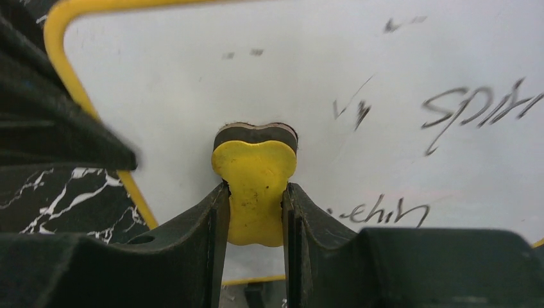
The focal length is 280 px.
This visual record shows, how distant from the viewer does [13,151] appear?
0.117 metres

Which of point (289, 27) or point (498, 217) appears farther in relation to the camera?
point (498, 217)

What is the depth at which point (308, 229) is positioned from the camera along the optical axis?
0.083 meters

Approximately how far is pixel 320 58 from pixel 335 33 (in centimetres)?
1.0

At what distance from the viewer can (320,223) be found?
0.289ft

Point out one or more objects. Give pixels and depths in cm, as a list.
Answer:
- small yellow eraser (255,186): 13.0 cm

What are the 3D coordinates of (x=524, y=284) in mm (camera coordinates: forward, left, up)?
(32, -29, -15)

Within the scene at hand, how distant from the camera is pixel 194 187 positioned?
0.148 meters

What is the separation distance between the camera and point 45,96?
0.103 metres

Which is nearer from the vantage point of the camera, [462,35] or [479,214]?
[462,35]

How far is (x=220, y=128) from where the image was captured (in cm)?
12.6

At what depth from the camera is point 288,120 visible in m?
0.126

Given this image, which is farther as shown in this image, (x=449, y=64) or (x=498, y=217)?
(x=498, y=217)

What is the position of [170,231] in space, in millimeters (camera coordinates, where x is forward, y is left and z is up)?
(82, 30, -22)

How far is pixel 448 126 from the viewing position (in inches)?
5.27

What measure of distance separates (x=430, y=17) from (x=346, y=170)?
7.6 cm

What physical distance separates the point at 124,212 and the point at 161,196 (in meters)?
0.144

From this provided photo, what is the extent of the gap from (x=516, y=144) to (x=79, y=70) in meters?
0.210
